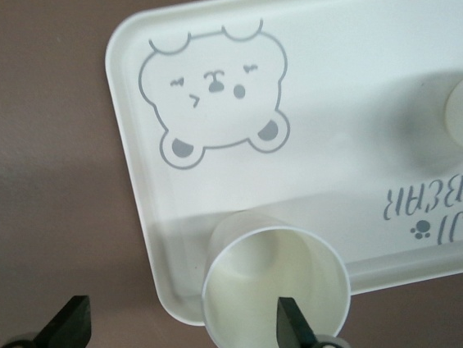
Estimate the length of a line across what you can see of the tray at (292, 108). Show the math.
Actual size ~ 22.9 cm
Opposite edges: (130, 176), (442, 114)
Apparent size = sqrt((442 - 130)**2 + (176 - 114)**2) = 318 px
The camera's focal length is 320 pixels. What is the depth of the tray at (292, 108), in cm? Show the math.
Depth = focal length * actual size / apparent size = 320 * 22.9 / 318 = 23.0 cm
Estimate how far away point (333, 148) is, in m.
0.230
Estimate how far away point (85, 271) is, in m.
0.240
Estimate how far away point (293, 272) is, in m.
0.217
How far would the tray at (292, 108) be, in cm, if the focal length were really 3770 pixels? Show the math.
Depth = focal length * actual size / apparent size = 3770 * 22.9 / 318 = 271.5 cm
